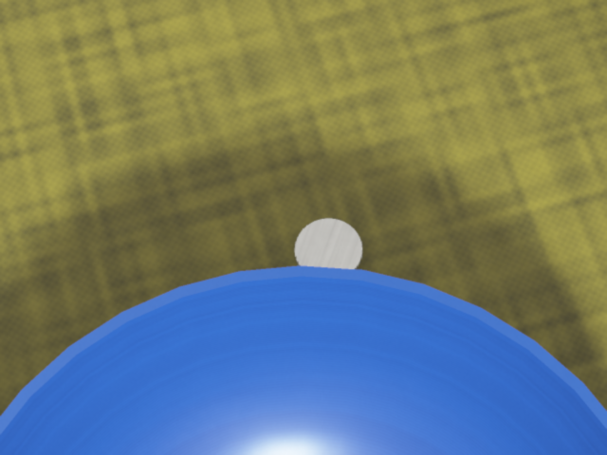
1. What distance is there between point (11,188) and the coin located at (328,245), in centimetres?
10.1
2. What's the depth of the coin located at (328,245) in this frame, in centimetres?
49.5
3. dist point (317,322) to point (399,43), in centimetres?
12.4
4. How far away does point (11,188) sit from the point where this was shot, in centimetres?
50.6
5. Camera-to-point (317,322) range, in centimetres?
44.1
